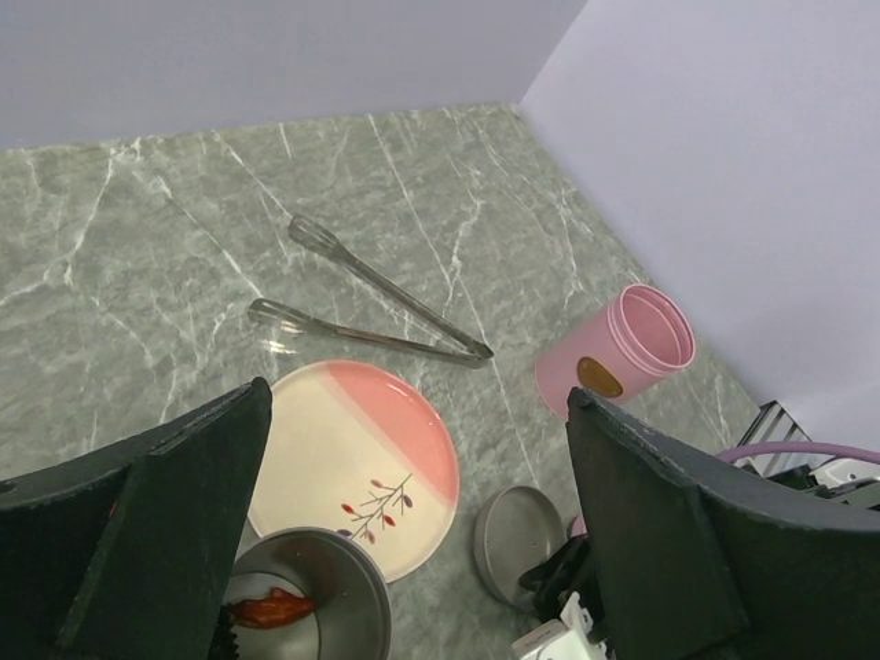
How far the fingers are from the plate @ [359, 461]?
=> 0.369 meters
